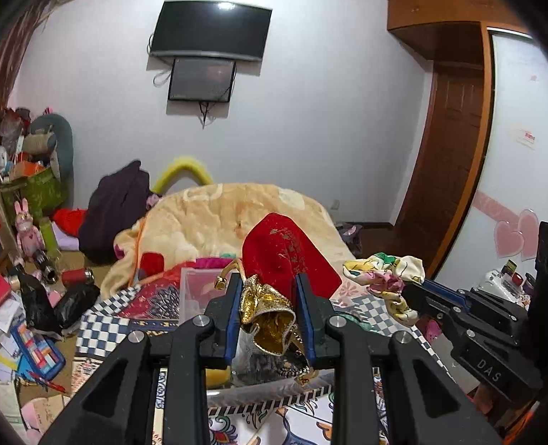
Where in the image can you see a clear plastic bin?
(195, 290)

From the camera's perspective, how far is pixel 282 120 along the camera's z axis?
1.437 meters

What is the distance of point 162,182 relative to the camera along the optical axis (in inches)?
53.58

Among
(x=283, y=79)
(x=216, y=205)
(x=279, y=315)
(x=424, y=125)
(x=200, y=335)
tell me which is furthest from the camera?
(x=424, y=125)

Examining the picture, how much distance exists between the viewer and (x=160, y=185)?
1364mm

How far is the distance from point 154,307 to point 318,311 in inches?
13.58

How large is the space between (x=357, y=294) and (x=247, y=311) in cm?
31.8

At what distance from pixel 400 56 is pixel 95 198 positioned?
2516 mm

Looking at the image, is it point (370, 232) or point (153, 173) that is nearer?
point (153, 173)

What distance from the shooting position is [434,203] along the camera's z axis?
1693 mm

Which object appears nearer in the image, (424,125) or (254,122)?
(254,122)

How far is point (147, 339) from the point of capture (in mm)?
63

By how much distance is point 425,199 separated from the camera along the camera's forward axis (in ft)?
5.933

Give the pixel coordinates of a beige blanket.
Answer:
(228, 215)

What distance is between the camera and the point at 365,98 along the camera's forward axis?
1.511 metres

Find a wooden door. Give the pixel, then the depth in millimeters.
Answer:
[446,165], 1538 millimeters

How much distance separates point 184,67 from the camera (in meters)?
1.003

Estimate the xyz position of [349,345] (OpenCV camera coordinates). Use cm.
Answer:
(2.6, 4.2, 6.3)

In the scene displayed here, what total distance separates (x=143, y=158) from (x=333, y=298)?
145.7 cm

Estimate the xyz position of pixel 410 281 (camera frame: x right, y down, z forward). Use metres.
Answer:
(0.106, 0.045, 0.142)
